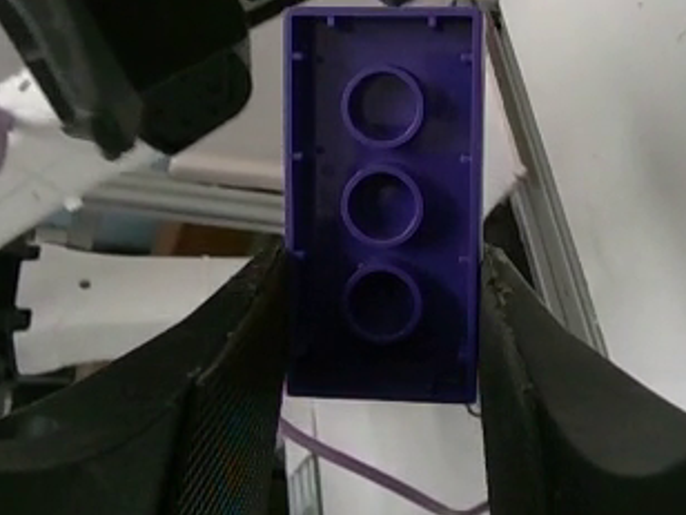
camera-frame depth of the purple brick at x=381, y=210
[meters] Roughly 0.142 meters.
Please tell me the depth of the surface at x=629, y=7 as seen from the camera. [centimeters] Roughly 56.0 centimeters.
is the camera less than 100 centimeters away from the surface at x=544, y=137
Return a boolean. True
